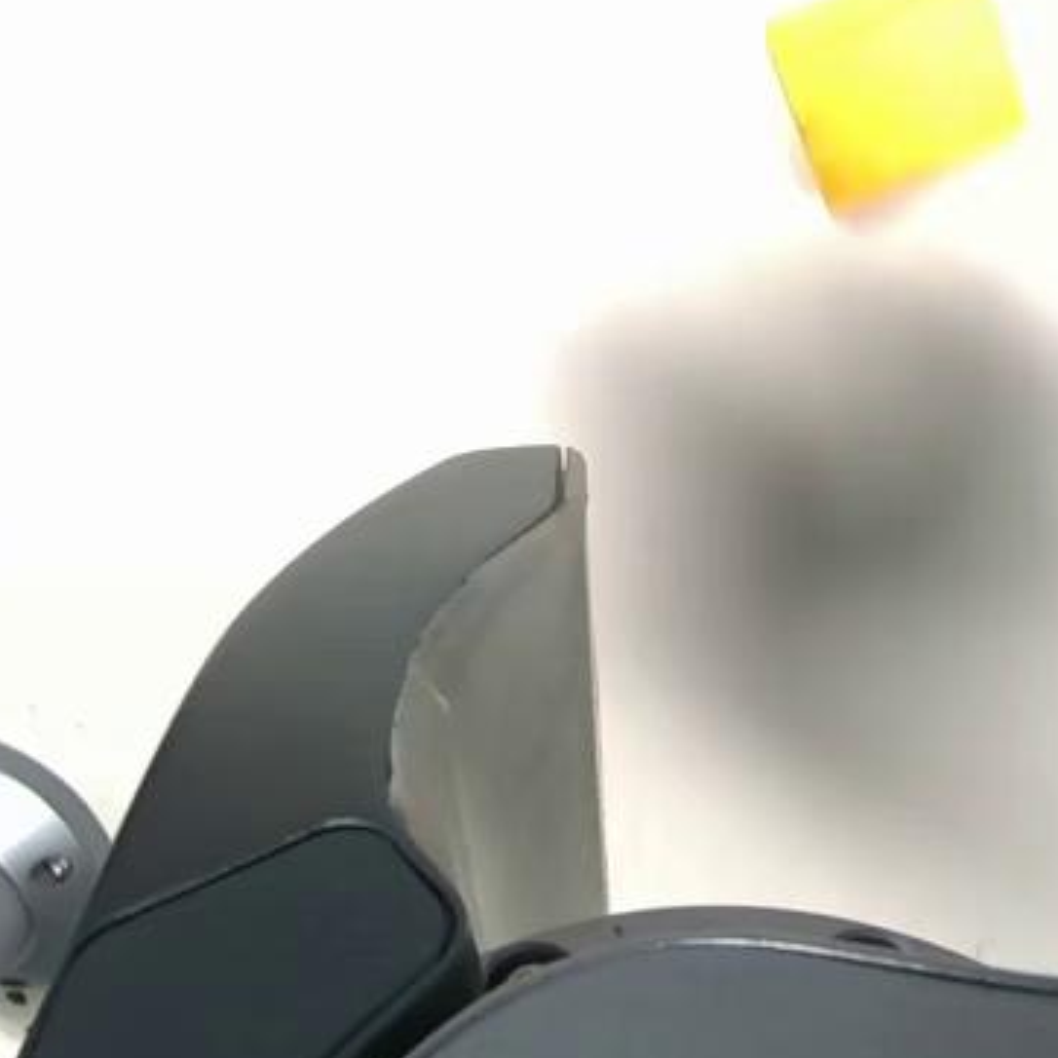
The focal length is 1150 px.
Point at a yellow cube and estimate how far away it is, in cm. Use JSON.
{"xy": [895, 74], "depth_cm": 23.5}
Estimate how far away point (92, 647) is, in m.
0.359
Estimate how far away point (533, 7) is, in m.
0.261
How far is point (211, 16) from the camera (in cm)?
27.5
